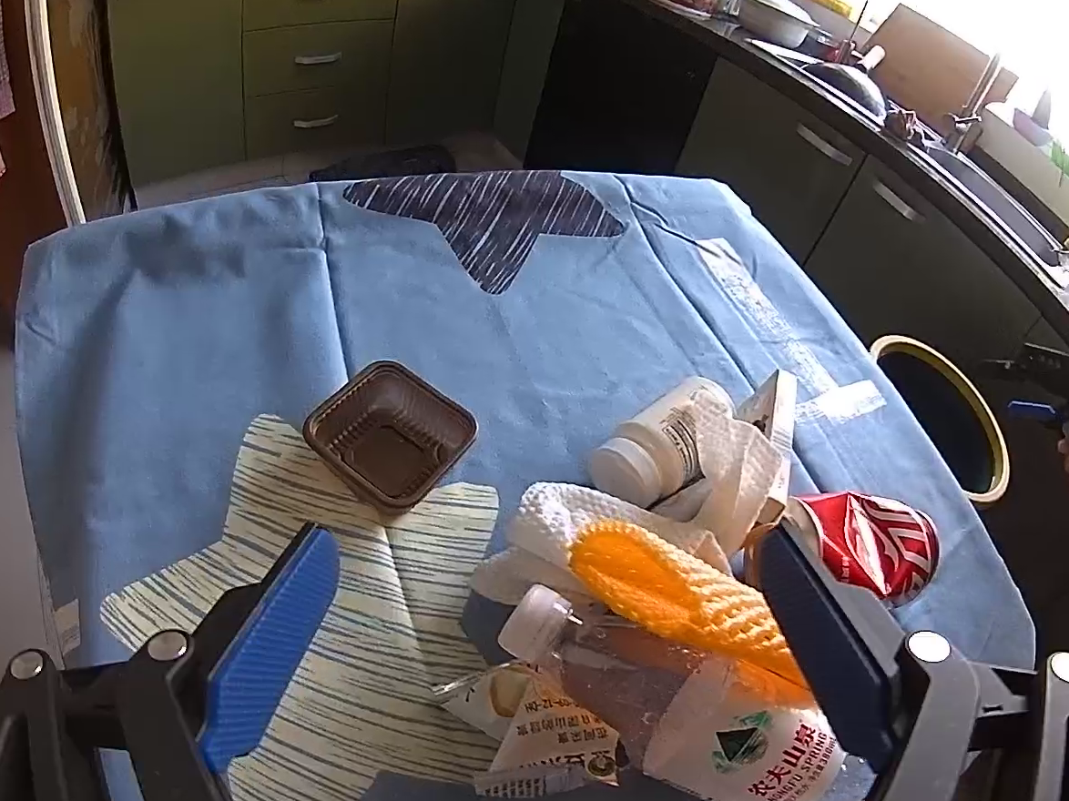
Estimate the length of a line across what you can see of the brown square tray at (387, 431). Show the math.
Actual span ≈ 6.8 cm
Opposite edges: (342, 388), (440, 476)
Span in pixels = √((440 − 342)² + (476 − 388)²) = 132 px
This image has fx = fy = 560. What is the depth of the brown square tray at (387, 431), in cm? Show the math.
Depth = focal length × actual span / span in pixels = 560 × 6.8 / 132 = 28.8 cm
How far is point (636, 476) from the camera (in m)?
0.27
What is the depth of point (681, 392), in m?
0.30
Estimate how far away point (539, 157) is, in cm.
166.8
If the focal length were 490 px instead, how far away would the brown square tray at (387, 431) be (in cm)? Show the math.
Depth = focal length × actual span / span in pixels = 490 × 6.8 / 132 = 25.2 cm
